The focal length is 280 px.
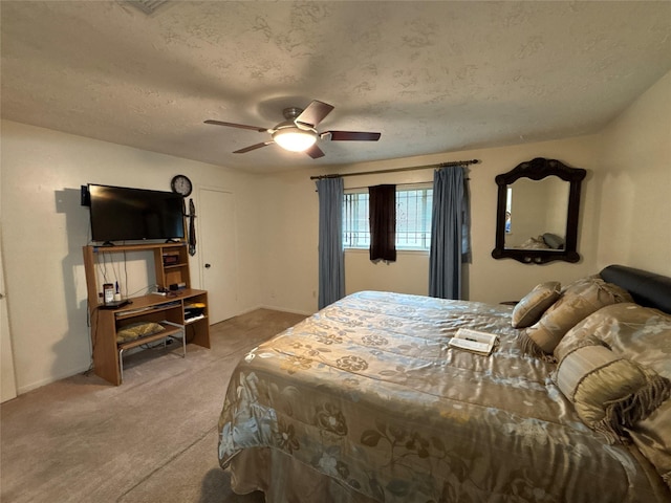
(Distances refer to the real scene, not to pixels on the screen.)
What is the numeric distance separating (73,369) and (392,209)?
4076 mm

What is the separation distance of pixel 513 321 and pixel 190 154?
13.0ft

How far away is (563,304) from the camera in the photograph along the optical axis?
1.72 meters

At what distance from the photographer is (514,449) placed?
99cm

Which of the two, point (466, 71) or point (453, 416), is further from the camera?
point (466, 71)

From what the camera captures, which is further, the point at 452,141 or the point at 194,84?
the point at 452,141

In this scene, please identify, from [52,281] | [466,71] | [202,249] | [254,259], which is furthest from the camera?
[254,259]

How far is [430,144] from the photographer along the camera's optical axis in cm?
319

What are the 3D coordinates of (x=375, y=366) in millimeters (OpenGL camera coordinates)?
(217, -618, -1491)

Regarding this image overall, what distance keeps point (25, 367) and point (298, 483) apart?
2.93 m

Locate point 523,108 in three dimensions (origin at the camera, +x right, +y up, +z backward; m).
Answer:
(1.53, 1.16, -2.25)

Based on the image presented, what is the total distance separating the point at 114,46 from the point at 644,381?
2755 millimetres

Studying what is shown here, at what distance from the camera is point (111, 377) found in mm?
2662

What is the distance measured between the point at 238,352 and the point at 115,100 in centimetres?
270

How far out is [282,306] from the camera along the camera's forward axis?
197 inches

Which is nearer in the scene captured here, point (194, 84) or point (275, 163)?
point (194, 84)

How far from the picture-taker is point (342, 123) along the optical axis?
2502mm

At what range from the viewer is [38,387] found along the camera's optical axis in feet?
8.53

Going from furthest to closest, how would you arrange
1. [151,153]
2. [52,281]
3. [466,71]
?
[151,153] > [52,281] > [466,71]

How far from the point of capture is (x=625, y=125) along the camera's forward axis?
2307mm

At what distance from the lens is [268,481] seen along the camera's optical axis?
4.75 feet

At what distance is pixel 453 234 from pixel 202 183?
3.55 metres

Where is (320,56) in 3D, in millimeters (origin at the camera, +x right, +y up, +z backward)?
(-85, 1087, -1541)
